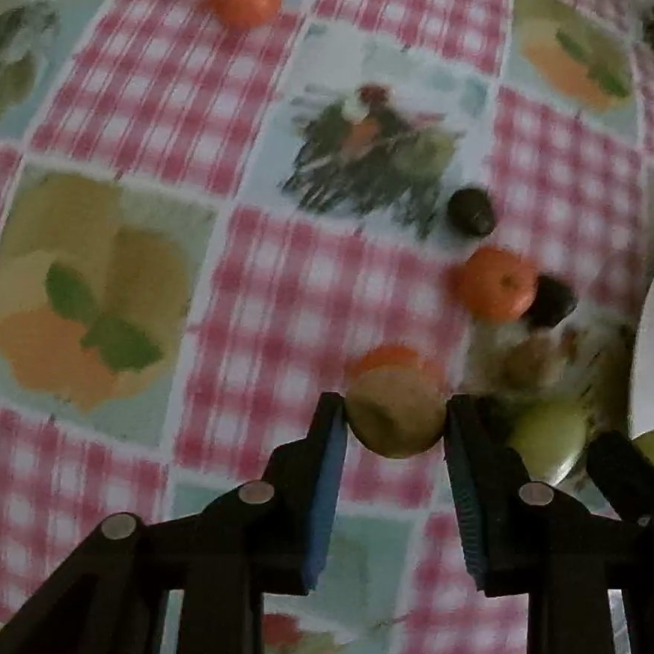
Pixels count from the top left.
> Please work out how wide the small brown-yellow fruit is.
approx. 25 millimeters
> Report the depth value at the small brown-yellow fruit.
approx. 110 millimeters
